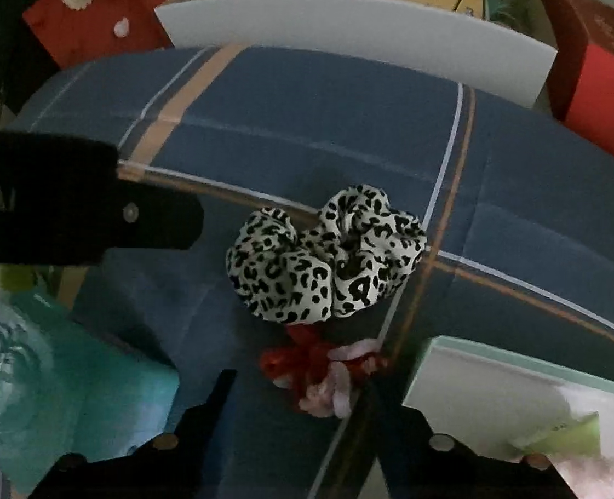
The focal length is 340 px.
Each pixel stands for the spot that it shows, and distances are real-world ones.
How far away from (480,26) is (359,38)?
0.352ft

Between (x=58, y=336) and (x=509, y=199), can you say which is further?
(x=509, y=199)

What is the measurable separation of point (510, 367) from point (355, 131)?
16.5 cm

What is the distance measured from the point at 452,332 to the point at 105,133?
311 millimetres

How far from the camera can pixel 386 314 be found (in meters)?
0.162

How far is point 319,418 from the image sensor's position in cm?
14.6

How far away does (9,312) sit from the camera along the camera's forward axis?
3.98 inches

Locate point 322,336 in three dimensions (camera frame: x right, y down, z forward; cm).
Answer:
(0.8, 4.3, 16.1)

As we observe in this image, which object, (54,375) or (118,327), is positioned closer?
(54,375)

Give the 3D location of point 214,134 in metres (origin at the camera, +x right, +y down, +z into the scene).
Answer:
(-0.065, -0.084, 0.228)

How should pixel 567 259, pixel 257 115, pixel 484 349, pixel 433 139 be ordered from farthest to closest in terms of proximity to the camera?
pixel 257 115
pixel 433 139
pixel 567 259
pixel 484 349

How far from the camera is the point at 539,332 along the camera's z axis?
0.145 meters

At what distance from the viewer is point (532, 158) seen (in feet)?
0.620

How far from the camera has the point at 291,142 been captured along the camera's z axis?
214 mm

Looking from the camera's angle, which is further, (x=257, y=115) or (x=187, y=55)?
(x=187, y=55)

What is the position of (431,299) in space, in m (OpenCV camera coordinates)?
(0.063, 0.024, 0.161)

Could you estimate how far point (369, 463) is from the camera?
0.441 ft

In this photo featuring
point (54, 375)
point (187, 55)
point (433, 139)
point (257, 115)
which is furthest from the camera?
point (187, 55)

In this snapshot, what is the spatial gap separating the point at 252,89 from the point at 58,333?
21.9cm

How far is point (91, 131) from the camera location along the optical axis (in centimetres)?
26.2

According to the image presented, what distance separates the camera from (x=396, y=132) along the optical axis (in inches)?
8.15

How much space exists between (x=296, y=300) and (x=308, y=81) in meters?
0.182

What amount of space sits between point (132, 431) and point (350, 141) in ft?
0.670
